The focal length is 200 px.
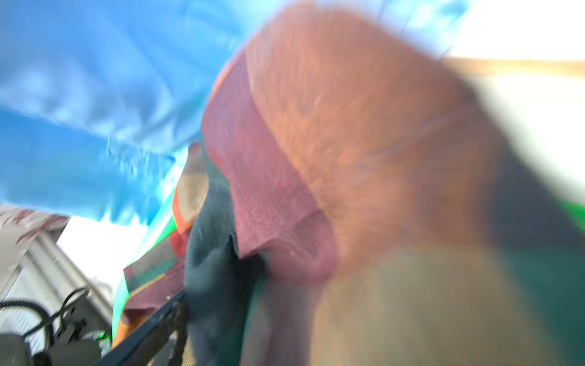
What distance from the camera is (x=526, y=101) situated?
0.745ft

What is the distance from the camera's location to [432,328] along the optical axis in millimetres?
73

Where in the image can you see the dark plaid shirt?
(316, 127)

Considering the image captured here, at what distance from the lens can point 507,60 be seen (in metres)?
0.245

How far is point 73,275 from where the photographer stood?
359mm

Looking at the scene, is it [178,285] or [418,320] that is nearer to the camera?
[418,320]

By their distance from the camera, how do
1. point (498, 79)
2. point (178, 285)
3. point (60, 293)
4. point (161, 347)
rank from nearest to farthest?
point (161, 347) → point (178, 285) → point (498, 79) → point (60, 293)

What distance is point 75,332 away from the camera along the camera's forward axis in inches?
12.32

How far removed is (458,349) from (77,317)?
499 millimetres

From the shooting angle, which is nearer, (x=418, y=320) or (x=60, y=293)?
(x=418, y=320)

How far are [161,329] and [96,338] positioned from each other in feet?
1.211

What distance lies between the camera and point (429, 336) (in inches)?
2.88

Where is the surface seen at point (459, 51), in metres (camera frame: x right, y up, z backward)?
(0.218, 0.158, -0.268)

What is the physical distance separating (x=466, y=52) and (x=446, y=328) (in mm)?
338

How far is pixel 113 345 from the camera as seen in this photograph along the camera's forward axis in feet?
0.461

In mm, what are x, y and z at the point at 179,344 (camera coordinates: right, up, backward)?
(-47, -63, -85)

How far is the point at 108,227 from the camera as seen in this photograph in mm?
371

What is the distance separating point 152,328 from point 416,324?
96 millimetres
